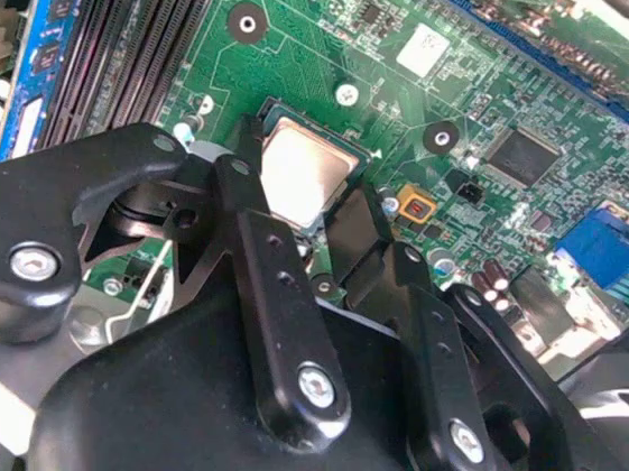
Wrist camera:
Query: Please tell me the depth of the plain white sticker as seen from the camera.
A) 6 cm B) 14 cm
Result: B)
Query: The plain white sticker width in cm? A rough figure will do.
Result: 1 cm.
